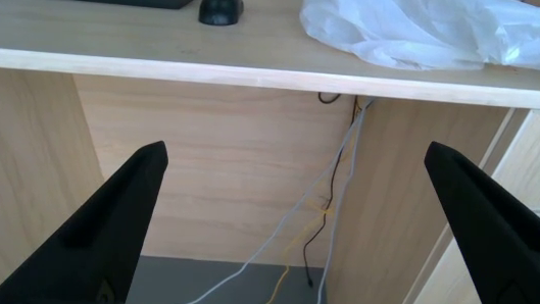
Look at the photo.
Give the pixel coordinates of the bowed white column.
no bowed white column visible
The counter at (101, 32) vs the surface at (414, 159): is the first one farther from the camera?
no
